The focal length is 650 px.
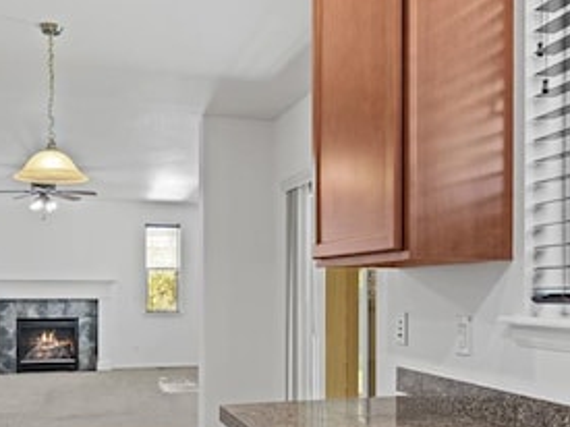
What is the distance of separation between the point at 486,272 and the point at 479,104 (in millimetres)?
490

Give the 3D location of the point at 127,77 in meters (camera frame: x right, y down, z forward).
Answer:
(-1.10, -0.92, 4.56)

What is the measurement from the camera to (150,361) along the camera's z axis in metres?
10.4

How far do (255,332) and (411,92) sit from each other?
394 centimetres

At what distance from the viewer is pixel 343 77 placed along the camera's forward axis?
7.03ft

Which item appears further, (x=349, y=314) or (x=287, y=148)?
(x=287, y=148)

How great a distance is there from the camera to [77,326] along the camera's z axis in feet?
33.1

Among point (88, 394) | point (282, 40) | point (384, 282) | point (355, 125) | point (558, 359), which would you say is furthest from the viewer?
point (88, 394)

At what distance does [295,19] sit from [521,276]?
7.31ft

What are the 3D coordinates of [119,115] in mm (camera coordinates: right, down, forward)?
(-1419, -820, 5545)

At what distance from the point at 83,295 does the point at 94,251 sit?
28.4 inches

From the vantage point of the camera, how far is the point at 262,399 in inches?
210

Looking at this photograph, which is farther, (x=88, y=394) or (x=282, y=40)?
(x=88, y=394)

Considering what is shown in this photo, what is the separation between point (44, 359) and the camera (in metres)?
9.85

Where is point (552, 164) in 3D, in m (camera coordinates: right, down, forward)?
(0.72, -0.12, 1.84)

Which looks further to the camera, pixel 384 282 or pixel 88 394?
pixel 88 394

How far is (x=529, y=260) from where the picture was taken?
1830 millimetres

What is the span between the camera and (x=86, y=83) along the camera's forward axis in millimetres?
4664

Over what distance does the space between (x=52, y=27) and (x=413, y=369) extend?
106 inches

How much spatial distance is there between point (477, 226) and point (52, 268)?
9.25 metres

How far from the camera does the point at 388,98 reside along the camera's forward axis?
184 cm

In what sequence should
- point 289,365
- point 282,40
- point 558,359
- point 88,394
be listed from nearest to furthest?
point 558,359
point 282,40
point 289,365
point 88,394

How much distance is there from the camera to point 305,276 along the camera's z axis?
17.2 ft
